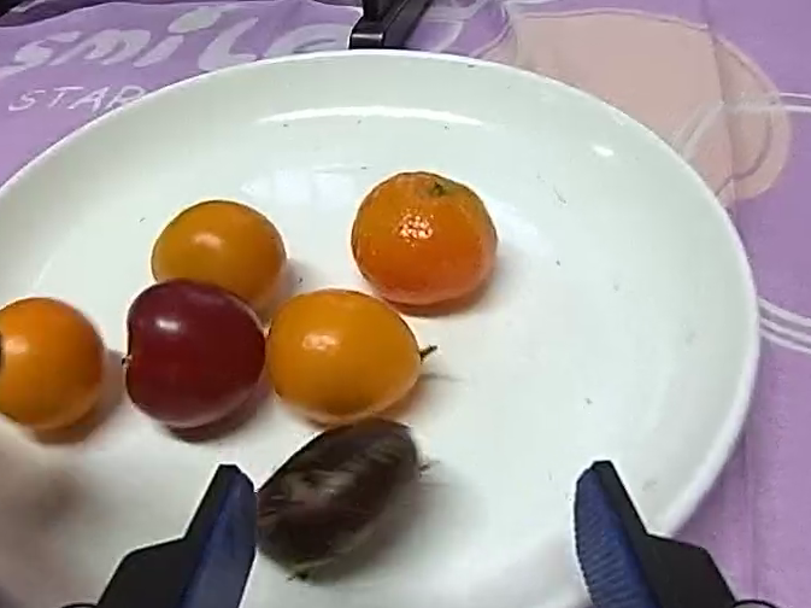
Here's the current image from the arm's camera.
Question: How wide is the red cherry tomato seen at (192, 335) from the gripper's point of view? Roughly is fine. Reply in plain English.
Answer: Maybe 36mm.

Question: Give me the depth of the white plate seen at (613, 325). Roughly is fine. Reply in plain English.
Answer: Somewhere near 219mm.

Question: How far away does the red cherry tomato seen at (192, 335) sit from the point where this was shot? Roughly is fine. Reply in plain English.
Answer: It's about 179mm away.

